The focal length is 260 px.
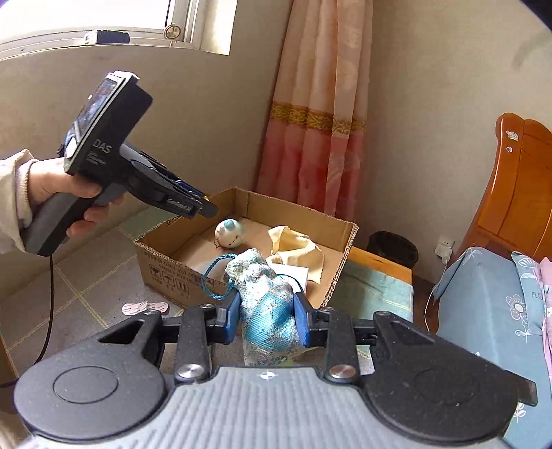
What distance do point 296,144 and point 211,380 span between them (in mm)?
873

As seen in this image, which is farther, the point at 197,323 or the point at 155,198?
the point at 155,198

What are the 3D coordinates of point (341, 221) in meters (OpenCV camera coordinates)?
(0.129, -0.027, 0.438)

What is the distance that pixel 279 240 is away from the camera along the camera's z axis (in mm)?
401

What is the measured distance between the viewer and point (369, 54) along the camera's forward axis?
0.72 metres

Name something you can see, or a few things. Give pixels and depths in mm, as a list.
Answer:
- open cardboard box (166, 273): 306 mm
- round white-and-blue soft toy (229, 232): 397 mm
- green mat (376, 286): 409 mm
- crumpled pale yellow cloth (290, 241): 410 mm
- shiny blue drawstring pouch (265, 293): 129 mm

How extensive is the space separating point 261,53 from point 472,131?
950 mm

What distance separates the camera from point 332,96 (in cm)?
74.0

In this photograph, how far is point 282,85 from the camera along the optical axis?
780 mm

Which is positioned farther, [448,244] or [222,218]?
[448,244]

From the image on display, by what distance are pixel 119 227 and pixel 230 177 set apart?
43.3 cm

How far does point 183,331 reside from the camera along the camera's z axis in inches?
3.08

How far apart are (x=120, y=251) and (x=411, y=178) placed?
1.18m

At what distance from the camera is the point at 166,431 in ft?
0.12

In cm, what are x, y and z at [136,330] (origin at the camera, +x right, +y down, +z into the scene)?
(-4.7, 3.3, 7.9)

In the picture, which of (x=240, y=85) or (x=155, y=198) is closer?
(x=155, y=198)

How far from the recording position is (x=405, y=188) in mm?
1085

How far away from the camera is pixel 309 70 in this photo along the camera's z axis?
0.72 meters
